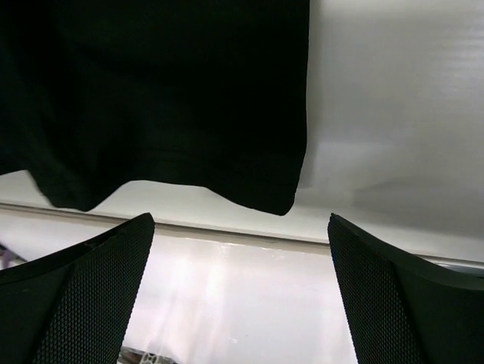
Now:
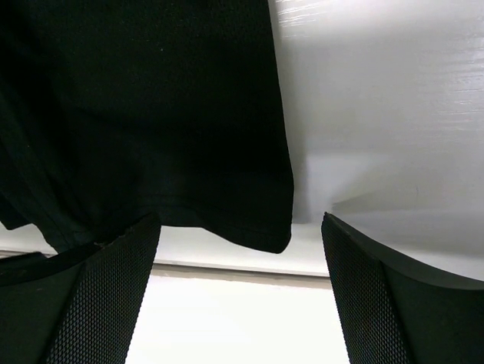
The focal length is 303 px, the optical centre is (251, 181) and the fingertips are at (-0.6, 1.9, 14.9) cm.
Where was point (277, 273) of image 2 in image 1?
[271, 237]
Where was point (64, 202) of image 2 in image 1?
[58, 149]
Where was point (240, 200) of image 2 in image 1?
[247, 160]
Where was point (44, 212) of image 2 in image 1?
[36, 157]
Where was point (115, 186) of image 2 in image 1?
[113, 137]
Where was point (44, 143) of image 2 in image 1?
[36, 81]
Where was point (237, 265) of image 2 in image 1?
[231, 227]
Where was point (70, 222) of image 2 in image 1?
[64, 171]
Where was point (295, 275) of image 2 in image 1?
[289, 240]
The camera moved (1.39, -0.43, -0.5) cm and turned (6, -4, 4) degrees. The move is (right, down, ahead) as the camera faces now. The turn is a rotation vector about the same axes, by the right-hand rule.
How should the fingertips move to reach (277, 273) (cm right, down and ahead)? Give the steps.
Match in image 1: (271, 237)
Lens distortion: small
Without the rotation = (271, 237) rotated by (-6, 4, -4) degrees = (298, 269)
Shift in x = 298 − 277 = 21 px
Pixels from centre = 298 − 251 = 47 px
Depth = (focal length × move right − pixels from centre × move ahead) ÷ shift = (303 × 1.39 − 47 × (-0.5)) ÷ 21 = (421.17 − (-23.5)) ÷ 21 = 444.67 ÷ 21 = 21.2 cm
Right of the camera = (x − centre x) × depth ÷ focal length = (277 − 251) × 21.2 ÷ 303 = 1.8 cm
Down from the camera = (y − centre y) × depth ÷ focal length = (273 − 181) × 21.2 ÷ 303 = 6.4 cm
Offset = (right, down, depth) − fingertips = (1.8, 6.4, 21.2) − (-0.6, 1.9, 14.9) = (2.4, 4.5, 6.3) cm
Between the fingers? no
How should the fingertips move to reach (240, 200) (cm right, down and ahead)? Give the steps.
Match in image 1: (247, 160)
Lens distortion: small
Without the rotation = (247, 160) rotated by (-6, 4, -4) degrees = (268, 191)
Shift in x = 268 − 240 = 28 px
Pixels from centre = 268 − 251 = 17 px
Depth = (focal length × move right − pixels from centre × move ahead) ÷ shift = (303 × 1.39 − 17 × (-0.5)) ÷ 28 = (421.17 − (-8.5)) ÷ 28 = 429.67 ÷ 28 = 15.3 cm
Right of the camera = (x − centre x) × depth ÷ focal length = (240 − 251) × 15.3 ÷ 303 = -0.6 cm
Down from the camera = (y − centre y) × depth ÷ focal length = (200 − 181) × 15.3 ÷ 303 = 1.0 cm
Offset = (right, down, depth) − fingertips = (-0.6, 1.0, 15.3) − (-0.6, 1.9, 14.9) = (0.0, -0.9, 0.4) cm
Between the fingers? maybe
